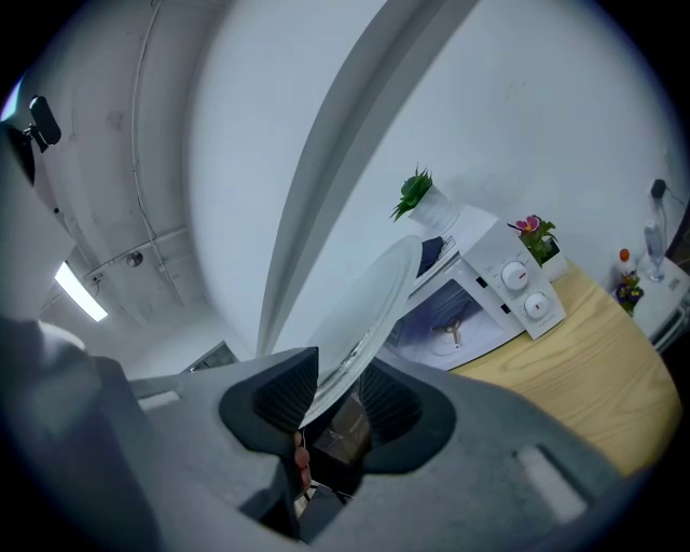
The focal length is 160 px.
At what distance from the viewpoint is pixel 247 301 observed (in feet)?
4.039

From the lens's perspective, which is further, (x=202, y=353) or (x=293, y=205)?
(x=202, y=353)

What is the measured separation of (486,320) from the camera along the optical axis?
0.310 metres

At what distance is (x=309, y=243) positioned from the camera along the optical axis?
0.796 meters

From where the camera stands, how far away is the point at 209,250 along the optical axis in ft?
4.253

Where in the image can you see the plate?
(371,306)

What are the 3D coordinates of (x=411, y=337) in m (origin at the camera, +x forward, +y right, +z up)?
(0.535, 0.239, -0.229)

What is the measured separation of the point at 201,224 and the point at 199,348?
2.392 meters

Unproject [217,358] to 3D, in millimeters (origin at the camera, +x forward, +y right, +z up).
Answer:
(2619, -2604, -1739)

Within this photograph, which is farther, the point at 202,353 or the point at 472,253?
the point at 202,353

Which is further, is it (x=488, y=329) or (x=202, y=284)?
(x=202, y=284)

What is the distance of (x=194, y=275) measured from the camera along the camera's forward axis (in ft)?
7.429

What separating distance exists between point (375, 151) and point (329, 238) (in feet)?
1.311

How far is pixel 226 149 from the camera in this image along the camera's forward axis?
59.9 cm

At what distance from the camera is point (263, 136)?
18.47 inches

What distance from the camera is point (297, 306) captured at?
3.726 feet

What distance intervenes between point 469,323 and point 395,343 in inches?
9.36

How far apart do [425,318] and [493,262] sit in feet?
1.490
